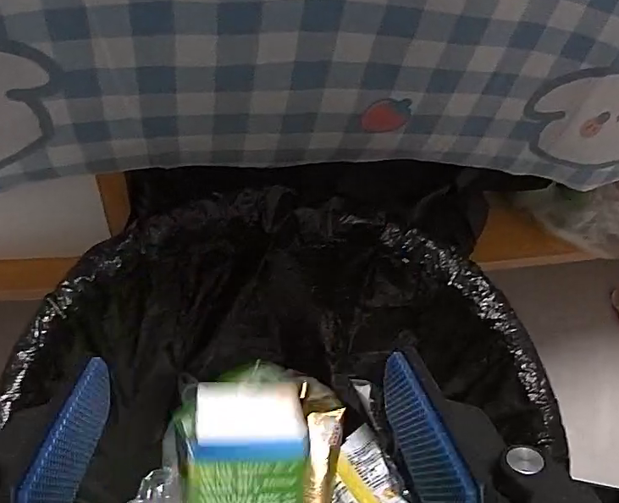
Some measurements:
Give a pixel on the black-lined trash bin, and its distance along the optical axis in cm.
(521, 357), 26.1 cm
